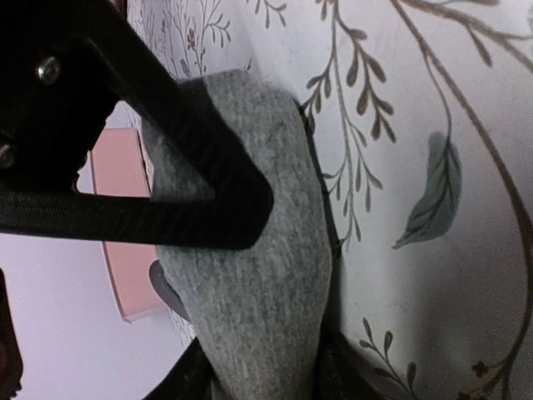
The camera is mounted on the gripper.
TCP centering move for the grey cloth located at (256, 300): Left 2 mm; up 36 mm.
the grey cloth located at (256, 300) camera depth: 66 mm.
